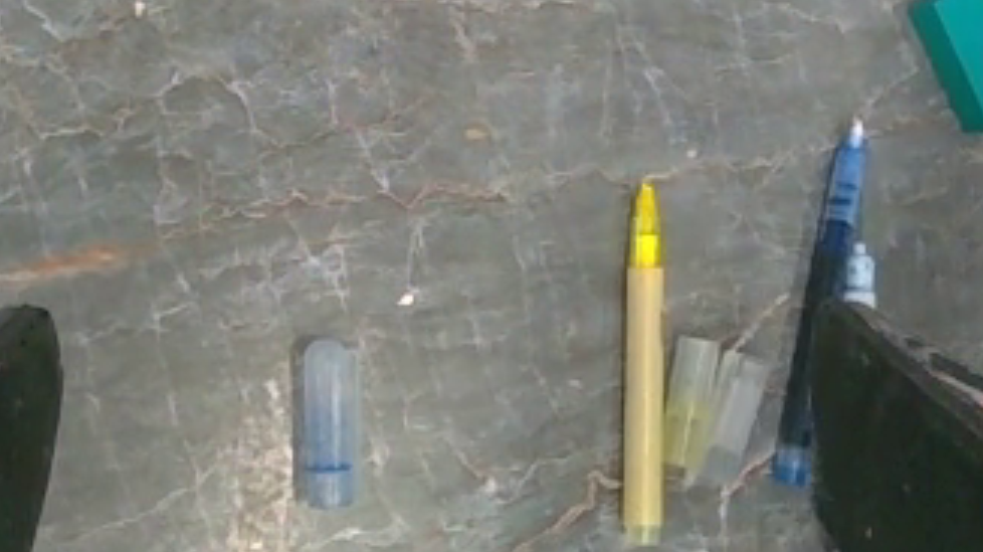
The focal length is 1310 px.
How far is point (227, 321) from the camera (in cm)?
34.0
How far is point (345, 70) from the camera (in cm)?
35.9
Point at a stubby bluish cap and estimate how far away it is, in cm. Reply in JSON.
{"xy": [327, 420], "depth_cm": 34.2}
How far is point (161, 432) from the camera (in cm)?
33.1
